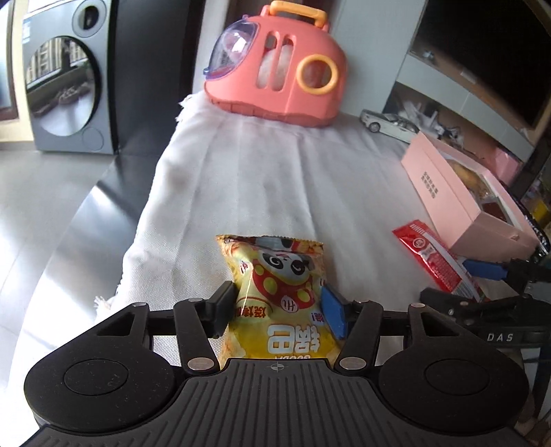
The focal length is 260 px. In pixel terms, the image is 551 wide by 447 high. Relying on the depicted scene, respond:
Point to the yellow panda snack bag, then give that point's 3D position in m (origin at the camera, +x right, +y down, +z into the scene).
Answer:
(275, 275), at (-0.001, 0.027, 0.142)

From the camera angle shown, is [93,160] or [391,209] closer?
[391,209]

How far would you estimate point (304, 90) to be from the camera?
317 mm

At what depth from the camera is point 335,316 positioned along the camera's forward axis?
116 mm

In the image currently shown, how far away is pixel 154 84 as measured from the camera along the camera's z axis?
85.1 cm

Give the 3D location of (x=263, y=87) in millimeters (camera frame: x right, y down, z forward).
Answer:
(-18, -192, 318)

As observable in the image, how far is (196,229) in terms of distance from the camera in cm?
19.9

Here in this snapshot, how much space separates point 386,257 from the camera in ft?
0.75

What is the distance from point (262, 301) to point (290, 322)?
1.8 cm

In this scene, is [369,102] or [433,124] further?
[433,124]

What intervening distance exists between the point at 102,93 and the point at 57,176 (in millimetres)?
458

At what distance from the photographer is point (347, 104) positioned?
137.2 cm

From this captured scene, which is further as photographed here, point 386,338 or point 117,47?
point 117,47

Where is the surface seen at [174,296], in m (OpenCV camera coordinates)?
(-0.066, 0.045, 0.155)

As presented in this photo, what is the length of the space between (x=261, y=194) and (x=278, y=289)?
0.13m

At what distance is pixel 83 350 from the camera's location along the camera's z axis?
2.12 inches

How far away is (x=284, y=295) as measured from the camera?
135 millimetres
